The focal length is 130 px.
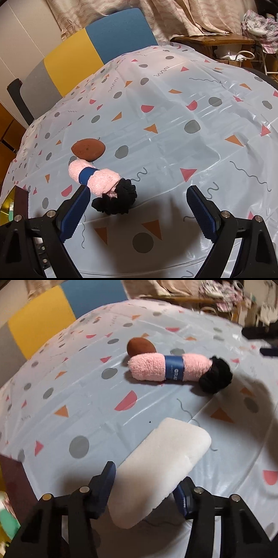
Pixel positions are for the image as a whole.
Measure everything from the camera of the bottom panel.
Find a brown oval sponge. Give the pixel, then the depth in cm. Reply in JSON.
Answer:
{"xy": [141, 346], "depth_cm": 18.6}

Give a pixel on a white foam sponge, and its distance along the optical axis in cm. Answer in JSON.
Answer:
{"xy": [165, 447], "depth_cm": 11.1}

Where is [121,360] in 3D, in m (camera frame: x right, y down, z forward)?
(-0.034, -0.113, 0.236)

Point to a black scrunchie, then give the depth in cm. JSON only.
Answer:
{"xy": [216, 376], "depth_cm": 14.3}

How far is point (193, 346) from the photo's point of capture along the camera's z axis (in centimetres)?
23.8

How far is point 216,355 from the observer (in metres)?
0.22

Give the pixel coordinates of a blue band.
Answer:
[168,369]

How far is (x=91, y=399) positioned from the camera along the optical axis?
19.4cm

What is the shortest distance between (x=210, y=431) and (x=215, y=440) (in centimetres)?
1.2

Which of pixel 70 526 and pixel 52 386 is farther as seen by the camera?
pixel 52 386

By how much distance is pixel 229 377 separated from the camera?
15.0cm

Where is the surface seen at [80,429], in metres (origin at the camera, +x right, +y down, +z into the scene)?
(-0.081, 0.014, 0.168)

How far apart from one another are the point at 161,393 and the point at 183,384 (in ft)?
0.13

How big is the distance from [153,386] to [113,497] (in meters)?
0.15

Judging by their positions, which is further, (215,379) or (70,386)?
(70,386)

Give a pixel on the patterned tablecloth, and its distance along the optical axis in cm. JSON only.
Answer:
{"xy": [58, 413], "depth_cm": 19.1}

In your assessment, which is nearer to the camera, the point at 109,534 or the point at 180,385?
the point at 109,534

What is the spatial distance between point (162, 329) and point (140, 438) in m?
0.30

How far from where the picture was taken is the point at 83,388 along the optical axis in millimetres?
210

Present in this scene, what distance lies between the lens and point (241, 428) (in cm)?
13.5

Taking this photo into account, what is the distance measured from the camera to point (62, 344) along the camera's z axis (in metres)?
0.41

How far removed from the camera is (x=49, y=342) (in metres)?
0.52
